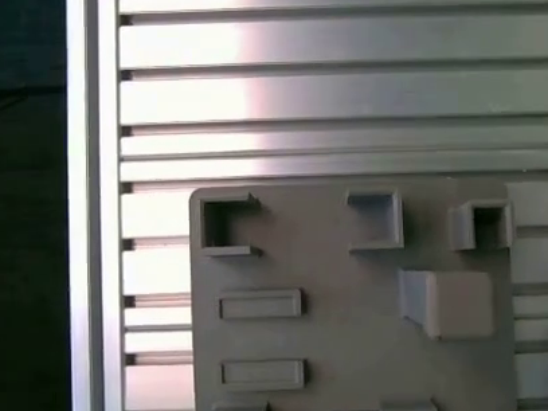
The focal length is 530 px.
distance camera the surface at (11, 87)
(Unit: millimetres)
=> Roughly 1247 millimetres
What distance is the surface at (263, 293) from the camera at, in millimetres?
=> Roughly 348 millimetres
In terms of distance to the camera, which is greater: the surface at (18, 15) or the surface at (262, 370)?
=> The surface at (18, 15)
Depth to the surface at (261, 15), please. (Unit: millimetres)
=> Roughly 388 millimetres
